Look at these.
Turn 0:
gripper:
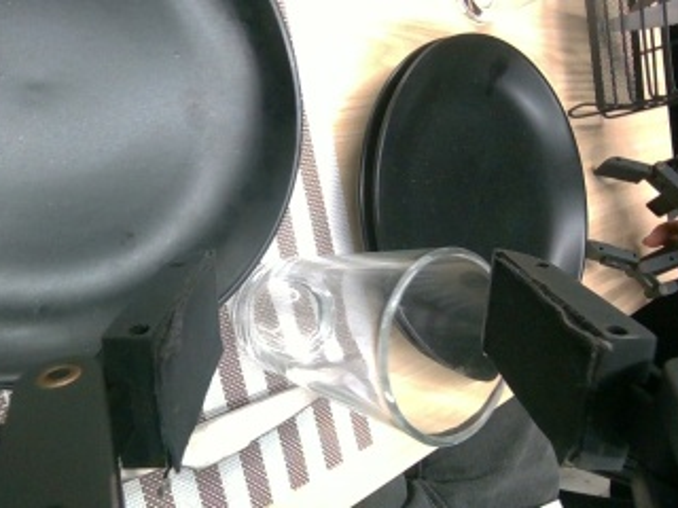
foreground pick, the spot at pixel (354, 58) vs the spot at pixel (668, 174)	the spot at pixel (354, 58)
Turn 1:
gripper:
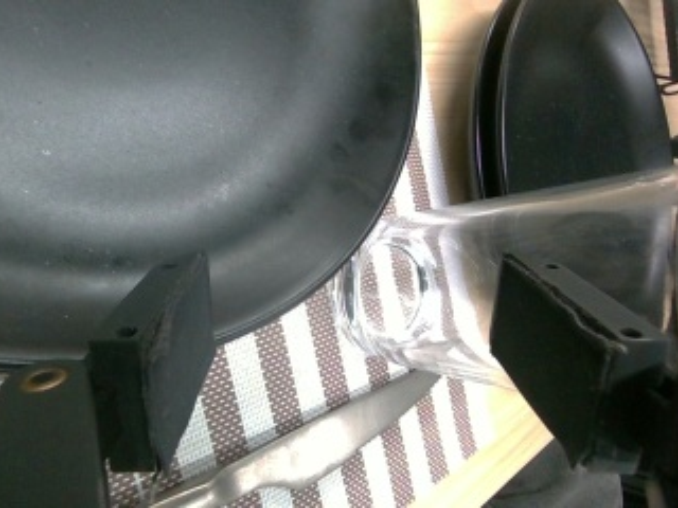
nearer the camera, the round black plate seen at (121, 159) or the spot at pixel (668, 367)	the spot at pixel (668, 367)
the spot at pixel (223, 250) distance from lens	5.2 in
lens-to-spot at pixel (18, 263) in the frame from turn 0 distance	6.2 in
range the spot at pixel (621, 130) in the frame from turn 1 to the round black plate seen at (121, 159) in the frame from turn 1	12.4 in
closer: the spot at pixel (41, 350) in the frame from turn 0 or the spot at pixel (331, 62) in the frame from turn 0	the spot at pixel (41, 350) in the frame from turn 0
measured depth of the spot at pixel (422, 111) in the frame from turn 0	10.7 in
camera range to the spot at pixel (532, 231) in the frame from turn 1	4.3 in
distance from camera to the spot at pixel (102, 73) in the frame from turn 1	4.7 in
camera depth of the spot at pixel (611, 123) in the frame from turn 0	18.5 in
